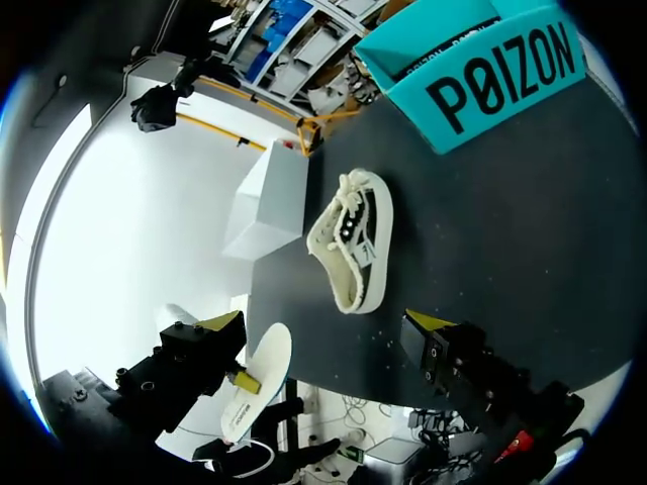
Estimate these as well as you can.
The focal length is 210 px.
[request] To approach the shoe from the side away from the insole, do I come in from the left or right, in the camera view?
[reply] right
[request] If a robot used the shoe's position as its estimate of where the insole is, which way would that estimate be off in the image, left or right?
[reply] right
